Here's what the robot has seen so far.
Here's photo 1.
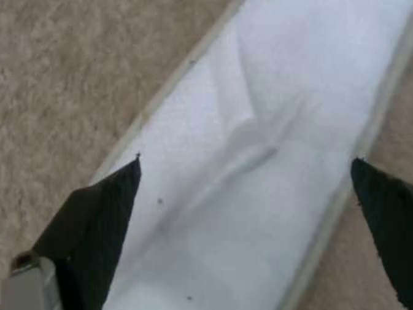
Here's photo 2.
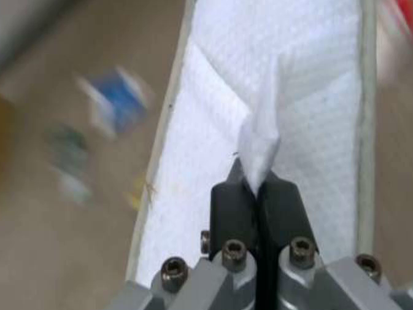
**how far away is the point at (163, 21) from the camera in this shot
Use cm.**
77.6 cm

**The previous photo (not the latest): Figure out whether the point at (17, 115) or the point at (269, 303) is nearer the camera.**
the point at (269, 303)

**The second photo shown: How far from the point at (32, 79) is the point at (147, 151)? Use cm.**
71.4 cm

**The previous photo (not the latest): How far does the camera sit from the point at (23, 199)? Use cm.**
16.9 cm

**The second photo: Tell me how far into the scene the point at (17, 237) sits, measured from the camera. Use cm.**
64.0 cm

